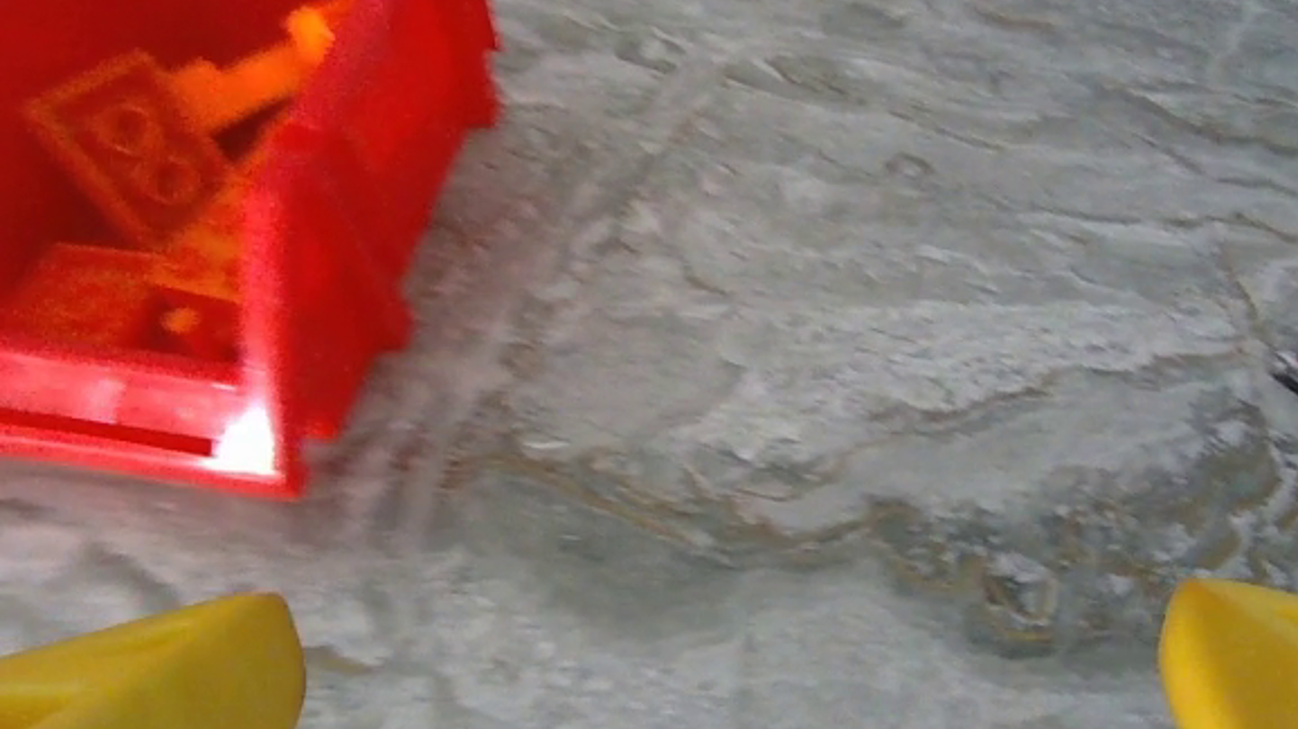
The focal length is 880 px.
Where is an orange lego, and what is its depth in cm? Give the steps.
Location: (113, 124)
Endpoints: (79, 186), (179, 102)
Size in the image = √((179 - 79)² + (186 - 102)²) = 131 px
Real size ≈ 3.5 cm
Depth = focal length × real size / size in the image = 880 × 3.5 / 131 = 23.5 cm
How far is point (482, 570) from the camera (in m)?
0.21
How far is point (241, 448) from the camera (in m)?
0.19
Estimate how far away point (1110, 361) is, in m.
0.24
